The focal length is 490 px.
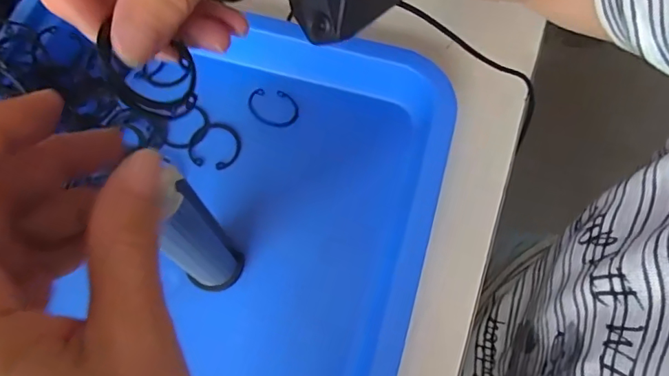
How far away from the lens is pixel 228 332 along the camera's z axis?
303mm

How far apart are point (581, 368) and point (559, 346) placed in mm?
29

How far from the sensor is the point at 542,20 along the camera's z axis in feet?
1.194

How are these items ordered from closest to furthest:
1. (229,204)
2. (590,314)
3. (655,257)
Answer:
1. (655,257)
2. (590,314)
3. (229,204)

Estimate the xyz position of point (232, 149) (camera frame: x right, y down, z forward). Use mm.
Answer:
(-72, -27, 348)

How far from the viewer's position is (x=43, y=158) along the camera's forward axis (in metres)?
0.149

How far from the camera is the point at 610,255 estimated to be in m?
0.255

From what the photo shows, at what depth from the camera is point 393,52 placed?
0.337 m

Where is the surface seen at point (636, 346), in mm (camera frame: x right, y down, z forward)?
(134, 70, 219)

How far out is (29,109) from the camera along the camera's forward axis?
13.9 cm

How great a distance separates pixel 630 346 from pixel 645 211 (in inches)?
2.78

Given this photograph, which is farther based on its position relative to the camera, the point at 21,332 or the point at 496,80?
the point at 496,80

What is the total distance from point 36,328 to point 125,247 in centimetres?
2.9

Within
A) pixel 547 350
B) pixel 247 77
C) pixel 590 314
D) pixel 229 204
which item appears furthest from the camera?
pixel 247 77

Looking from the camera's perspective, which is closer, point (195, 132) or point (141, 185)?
point (141, 185)

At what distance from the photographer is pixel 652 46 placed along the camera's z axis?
0.276 metres

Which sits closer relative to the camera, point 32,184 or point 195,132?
point 32,184

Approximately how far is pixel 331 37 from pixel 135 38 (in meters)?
0.096

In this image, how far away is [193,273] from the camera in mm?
299

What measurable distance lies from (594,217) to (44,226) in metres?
0.274

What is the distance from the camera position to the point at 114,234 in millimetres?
136

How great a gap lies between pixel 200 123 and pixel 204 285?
11.9 centimetres

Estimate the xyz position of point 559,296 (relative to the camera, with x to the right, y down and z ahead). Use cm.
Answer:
(13.0, 6.2, 28.4)
